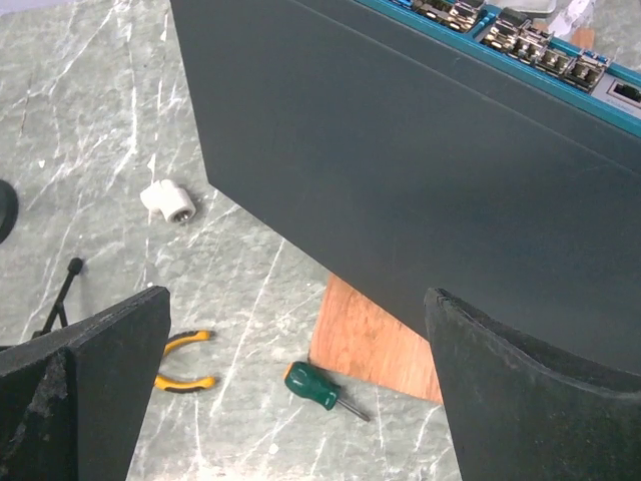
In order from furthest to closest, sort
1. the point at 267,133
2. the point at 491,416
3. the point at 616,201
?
the point at 267,133 → the point at 616,201 → the point at 491,416

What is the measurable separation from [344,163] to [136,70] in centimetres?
43.9

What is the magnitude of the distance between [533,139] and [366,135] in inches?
4.29

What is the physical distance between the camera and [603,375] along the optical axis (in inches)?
2.91

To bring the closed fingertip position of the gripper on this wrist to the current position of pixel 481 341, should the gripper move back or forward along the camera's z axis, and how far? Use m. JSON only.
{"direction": "back", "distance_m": 0.051}

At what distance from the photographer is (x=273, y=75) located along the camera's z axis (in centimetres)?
31.4

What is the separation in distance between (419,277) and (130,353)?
0.935ft

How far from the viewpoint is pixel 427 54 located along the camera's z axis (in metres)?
0.224

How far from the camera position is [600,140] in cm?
19.8

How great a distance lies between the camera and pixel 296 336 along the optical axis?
49.1 cm

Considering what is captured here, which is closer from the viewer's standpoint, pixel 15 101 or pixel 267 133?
pixel 267 133

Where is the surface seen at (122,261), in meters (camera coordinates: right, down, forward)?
(-0.255, 0.026, 0.553)

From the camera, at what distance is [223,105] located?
15.07 inches

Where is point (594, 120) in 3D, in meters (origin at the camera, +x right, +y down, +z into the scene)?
(0.122, -0.053, 0.194)

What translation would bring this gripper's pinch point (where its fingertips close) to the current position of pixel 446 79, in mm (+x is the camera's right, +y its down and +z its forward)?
(74, -102, 78)

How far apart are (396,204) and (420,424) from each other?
0.254 metres

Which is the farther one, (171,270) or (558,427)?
(171,270)

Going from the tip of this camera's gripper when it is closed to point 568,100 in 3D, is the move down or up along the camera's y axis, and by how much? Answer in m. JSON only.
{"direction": "up", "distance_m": 0.081}

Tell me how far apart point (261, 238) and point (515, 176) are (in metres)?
0.336

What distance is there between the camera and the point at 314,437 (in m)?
0.465

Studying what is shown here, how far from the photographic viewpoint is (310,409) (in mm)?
472

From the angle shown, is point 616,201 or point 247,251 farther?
point 247,251

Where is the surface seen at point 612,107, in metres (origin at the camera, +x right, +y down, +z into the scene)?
(0.128, -0.058, 0.192)

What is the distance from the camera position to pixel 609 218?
0.726 ft

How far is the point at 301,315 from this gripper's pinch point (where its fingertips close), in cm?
35.3

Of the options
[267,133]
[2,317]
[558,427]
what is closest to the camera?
[558,427]

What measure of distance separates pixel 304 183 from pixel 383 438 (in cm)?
27.6
